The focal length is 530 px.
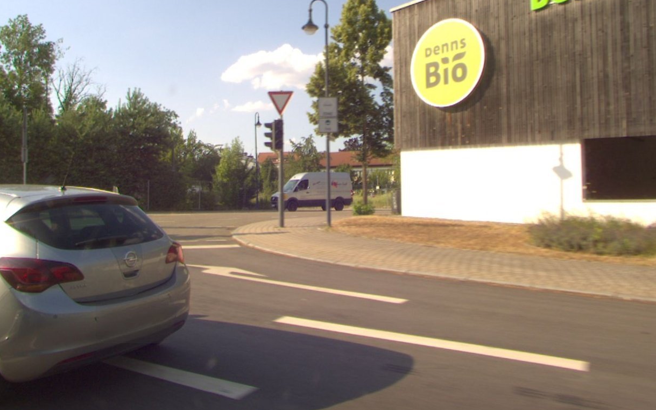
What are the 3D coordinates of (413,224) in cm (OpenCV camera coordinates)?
(273, 59, 1737)

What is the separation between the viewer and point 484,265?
944cm

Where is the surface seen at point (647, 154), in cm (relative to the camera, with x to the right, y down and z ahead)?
(1198, -186, 2077)

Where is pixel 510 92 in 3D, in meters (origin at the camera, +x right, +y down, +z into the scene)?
(6.01, -3.58, 17.73)

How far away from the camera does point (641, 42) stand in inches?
591

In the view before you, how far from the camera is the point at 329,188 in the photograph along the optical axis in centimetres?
3649

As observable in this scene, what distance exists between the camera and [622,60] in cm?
1538

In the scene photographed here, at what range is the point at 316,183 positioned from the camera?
1417 inches

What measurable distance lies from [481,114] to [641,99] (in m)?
4.82

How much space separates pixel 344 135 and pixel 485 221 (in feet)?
23.9

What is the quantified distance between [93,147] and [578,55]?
27545 millimetres

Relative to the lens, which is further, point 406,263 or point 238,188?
point 238,188

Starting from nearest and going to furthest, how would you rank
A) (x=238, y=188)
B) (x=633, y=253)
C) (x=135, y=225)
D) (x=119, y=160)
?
(x=135, y=225) → (x=633, y=253) → (x=119, y=160) → (x=238, y=188)

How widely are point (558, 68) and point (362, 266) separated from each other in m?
10.9

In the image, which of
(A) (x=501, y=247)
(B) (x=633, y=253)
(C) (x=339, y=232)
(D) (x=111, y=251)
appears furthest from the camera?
(C) (x=339, y=232)

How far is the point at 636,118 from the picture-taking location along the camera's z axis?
49.7ft

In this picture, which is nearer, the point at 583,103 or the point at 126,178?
the point at 583,103

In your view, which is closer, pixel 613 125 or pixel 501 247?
pixel 501 247

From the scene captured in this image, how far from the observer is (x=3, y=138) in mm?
29674

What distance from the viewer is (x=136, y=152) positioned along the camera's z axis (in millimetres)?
33715

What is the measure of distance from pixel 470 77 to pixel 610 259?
9591 mm

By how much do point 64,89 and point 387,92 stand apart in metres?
51.2

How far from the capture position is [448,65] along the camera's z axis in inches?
750
